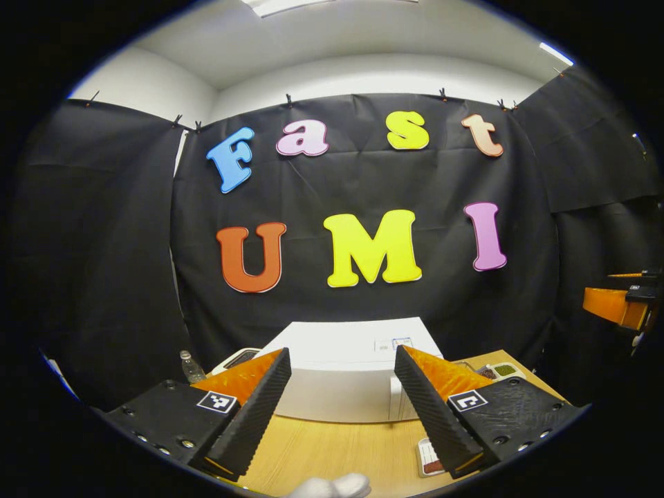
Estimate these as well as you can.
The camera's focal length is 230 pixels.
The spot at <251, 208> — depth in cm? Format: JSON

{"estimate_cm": 80.4}

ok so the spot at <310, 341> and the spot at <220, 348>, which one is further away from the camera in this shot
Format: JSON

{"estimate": "spot at <220, 348>"}

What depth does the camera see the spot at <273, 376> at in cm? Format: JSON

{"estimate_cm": 10.4}

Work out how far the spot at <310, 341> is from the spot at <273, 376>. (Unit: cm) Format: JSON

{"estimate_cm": 39.7}

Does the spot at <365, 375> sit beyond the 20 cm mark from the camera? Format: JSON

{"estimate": true}

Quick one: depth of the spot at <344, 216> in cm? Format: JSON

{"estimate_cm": 77.8}

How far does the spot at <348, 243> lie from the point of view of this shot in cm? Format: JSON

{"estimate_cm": 77.0}

